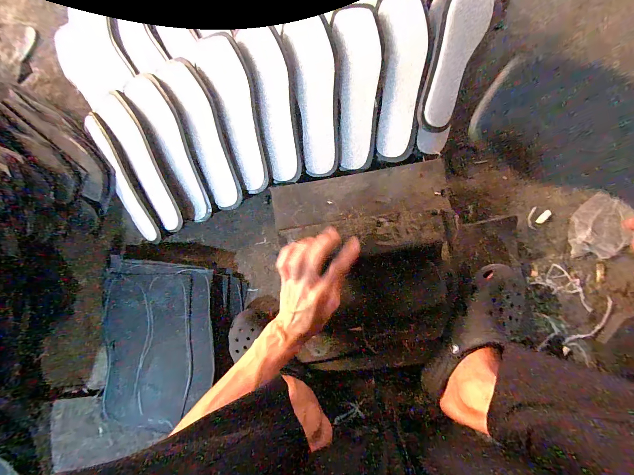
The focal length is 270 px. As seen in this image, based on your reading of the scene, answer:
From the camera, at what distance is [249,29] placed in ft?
1.47

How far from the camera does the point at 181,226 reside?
505 millimetres

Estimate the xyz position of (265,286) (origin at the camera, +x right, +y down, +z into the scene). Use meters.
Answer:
(-0.101, 0.095, 0.530)

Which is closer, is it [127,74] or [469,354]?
[469,354]

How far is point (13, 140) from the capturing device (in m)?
0.45

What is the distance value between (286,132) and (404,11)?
0.852 feet

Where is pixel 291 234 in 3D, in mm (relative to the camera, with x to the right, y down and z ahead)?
(-44, -5, 477)

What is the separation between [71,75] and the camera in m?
0.54

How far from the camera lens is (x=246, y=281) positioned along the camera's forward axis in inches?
20.90

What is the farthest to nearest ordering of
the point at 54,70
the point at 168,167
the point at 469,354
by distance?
the point at 54,70
the point at 168,167
the point at 469,354

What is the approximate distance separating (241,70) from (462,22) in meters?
0.35

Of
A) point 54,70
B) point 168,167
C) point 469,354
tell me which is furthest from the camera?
point 54,70

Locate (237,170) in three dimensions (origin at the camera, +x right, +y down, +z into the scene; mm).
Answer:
(-142, -121, 486)

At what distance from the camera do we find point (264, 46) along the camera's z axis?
0.44 metres

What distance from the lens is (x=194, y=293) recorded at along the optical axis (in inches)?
19.86

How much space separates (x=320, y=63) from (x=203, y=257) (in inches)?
15.61

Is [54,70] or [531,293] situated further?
[54,70]

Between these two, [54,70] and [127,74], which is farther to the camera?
[54,70]

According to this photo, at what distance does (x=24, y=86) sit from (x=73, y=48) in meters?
0.12

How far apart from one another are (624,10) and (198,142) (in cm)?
73.5

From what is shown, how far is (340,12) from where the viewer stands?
1.410 feet

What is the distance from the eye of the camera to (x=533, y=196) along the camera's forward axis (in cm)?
48.6

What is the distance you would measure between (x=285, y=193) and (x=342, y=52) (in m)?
0.24
